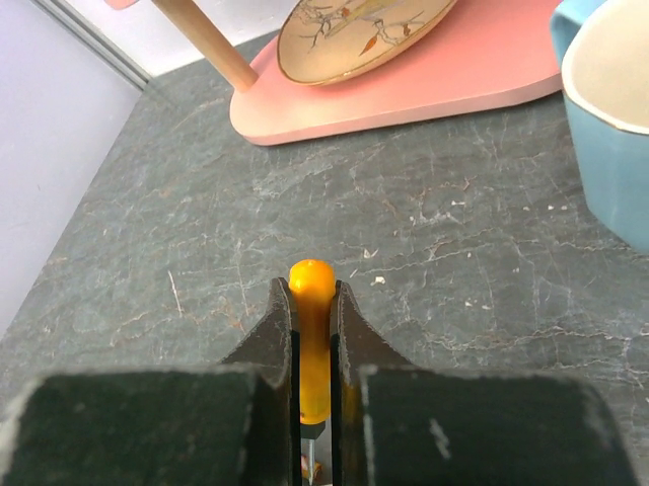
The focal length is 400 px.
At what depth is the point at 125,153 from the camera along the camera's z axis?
653 millimetres

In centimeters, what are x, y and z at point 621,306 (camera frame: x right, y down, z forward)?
(15.1, 3.2, 19.8)

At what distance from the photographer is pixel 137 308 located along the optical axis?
0.43 meters

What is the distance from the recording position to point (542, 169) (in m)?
0.25

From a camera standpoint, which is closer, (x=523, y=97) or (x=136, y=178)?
(x=523, y=97)

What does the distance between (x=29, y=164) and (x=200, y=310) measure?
0.52m

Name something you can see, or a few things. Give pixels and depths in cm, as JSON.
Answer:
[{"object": "orange-handled screwdriver", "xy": [311, 276], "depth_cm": 12.4}]

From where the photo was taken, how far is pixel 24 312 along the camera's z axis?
0.59m

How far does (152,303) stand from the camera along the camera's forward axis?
0.42 meters

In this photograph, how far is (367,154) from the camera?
34.4cm

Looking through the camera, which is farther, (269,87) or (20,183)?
(20,183)

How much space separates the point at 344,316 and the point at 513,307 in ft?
0.49

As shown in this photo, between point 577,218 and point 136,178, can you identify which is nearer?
point 577,218

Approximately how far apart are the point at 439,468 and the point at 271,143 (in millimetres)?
400

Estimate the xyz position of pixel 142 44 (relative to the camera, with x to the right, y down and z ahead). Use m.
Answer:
(-0.331, -0.367, 0.721)

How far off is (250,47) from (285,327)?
57.3 centimetres

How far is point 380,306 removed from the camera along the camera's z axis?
27.2 centimetres

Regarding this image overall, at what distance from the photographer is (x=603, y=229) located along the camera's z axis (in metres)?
0.22
